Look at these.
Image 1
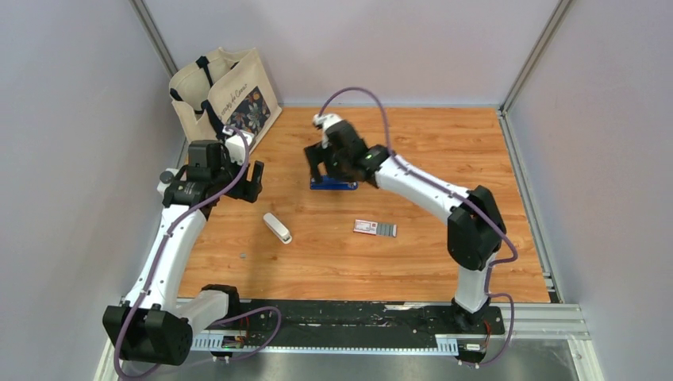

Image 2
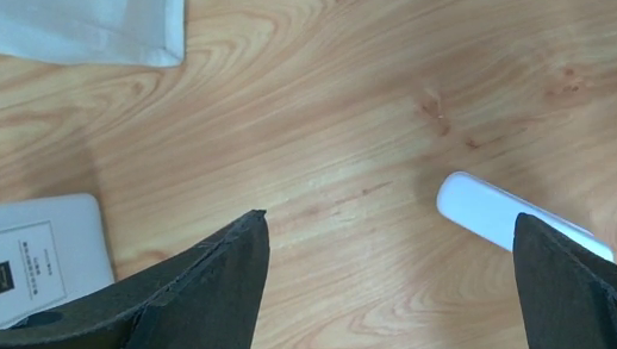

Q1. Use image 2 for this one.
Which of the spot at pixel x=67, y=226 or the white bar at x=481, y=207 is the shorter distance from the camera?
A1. The white bar at x=481, y=207

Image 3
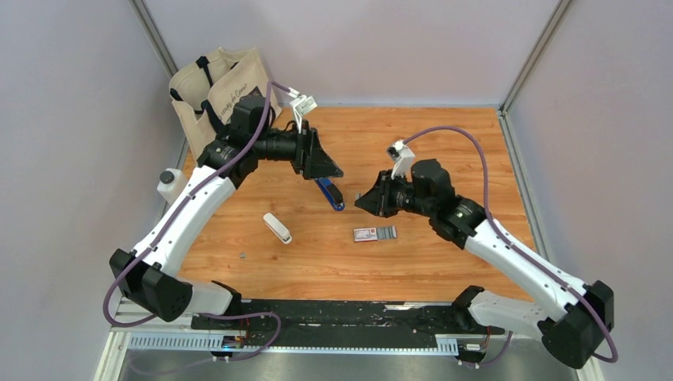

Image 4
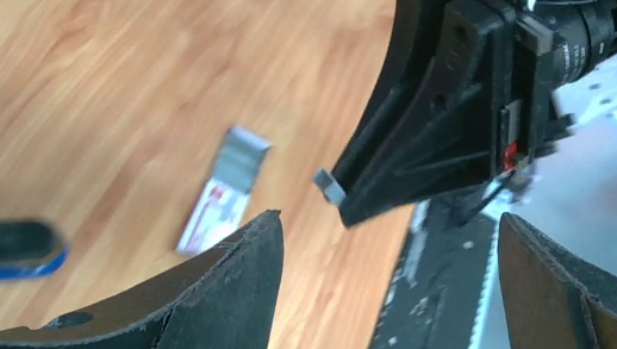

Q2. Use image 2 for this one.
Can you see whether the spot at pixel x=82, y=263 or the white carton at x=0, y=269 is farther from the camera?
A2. The spot at pixel x=82, y=263

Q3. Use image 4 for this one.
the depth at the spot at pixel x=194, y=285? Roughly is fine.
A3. 0.09 metres

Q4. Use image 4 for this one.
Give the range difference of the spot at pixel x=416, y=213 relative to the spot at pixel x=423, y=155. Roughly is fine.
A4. 0.33 metres

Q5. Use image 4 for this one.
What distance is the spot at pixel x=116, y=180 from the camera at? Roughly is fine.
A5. 0.44 metres

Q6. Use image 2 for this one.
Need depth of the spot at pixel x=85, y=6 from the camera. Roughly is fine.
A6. 0.28 metres

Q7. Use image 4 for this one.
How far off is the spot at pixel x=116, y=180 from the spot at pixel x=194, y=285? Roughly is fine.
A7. 0.37 metres

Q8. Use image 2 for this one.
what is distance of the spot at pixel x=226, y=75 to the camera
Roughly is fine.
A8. 0.36 metres

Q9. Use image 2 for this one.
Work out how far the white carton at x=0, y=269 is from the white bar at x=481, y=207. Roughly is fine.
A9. 0.25 metres

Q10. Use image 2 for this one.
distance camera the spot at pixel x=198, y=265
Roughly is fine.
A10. 0.10 metres

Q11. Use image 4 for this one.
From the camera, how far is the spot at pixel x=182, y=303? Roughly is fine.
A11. 0.09 metres

